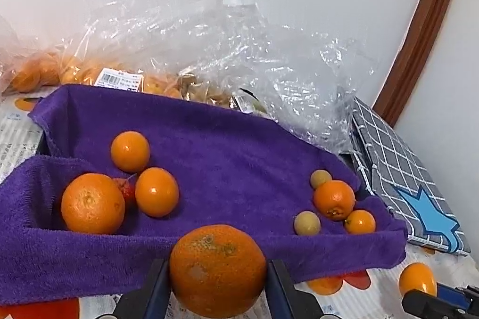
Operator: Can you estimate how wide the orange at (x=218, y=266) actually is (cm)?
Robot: 4 cm
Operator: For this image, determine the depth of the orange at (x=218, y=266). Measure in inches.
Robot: 4 in
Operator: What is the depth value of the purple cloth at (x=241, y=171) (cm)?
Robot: 30 cm
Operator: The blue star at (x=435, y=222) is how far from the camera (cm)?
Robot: 36 cm
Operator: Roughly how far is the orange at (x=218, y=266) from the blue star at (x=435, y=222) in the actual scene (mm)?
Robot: 428 mm
